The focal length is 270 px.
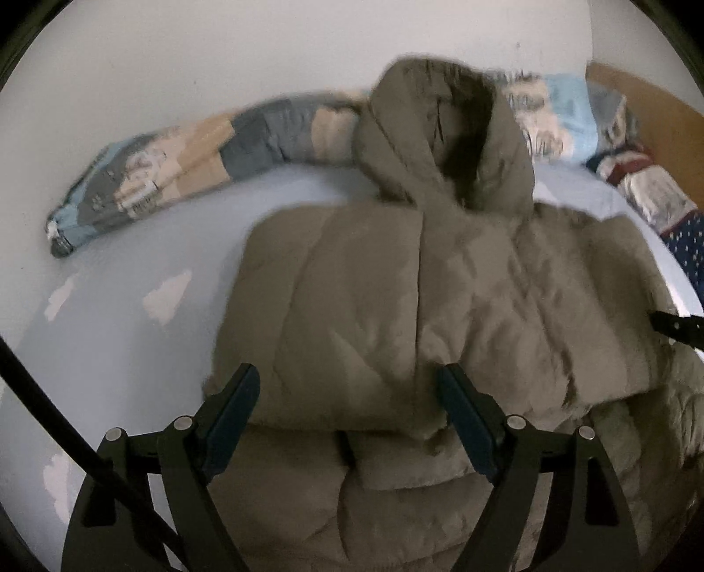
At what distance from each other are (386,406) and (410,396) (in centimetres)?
1.1

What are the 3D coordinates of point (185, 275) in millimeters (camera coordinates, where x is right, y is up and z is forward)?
(-207, 23, 295)

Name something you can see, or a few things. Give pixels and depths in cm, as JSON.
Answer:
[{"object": "khaki hooded puffer jacket", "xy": [396, 286], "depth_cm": 14.4}, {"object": "light-blue bed sheet", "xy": [145, 264], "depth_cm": 32.8}]

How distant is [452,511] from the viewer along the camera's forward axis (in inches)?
3.66

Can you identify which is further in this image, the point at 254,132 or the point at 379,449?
the point at 254,132

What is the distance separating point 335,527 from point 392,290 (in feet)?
0.428

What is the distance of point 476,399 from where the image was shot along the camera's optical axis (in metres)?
0.080

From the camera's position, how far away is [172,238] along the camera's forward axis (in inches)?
14.33

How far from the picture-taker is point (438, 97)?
335 millimetres

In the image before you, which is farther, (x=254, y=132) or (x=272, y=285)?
(x=254, y=132)

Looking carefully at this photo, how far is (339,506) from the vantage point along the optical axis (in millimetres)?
107

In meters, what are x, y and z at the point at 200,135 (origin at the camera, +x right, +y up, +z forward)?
(-0.318, 0.338, 0.441)

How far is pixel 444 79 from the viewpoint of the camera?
0.321m

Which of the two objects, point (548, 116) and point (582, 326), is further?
point (548, 116)

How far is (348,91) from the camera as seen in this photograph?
480mm

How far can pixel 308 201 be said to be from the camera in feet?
1.252

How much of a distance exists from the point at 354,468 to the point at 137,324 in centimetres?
28.8

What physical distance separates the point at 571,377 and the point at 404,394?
9.0 cm
